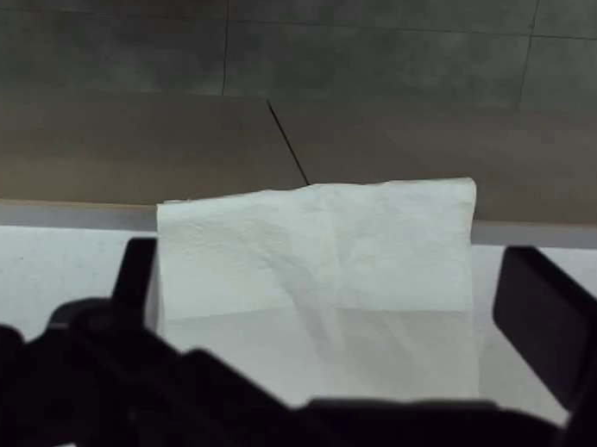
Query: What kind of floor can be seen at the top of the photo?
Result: It is a dark grey floor with thin lines between what look like large tiles.
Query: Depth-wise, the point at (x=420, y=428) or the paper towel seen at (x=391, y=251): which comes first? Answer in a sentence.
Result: Pretty sure it's the point at (x=420, y=428).
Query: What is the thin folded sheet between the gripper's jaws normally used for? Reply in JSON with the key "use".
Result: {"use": "wiping or drying hands and surfaces"}
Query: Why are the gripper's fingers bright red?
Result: The gripper's fingers aren't red; they are black.
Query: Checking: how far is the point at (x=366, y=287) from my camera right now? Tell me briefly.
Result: Maybe 17.7 in.
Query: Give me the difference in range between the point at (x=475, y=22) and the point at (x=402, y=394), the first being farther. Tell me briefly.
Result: Roughly 32.4 in farther from the camera.
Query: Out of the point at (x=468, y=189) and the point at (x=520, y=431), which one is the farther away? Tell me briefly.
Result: Probably the point at (x=468, y=189).
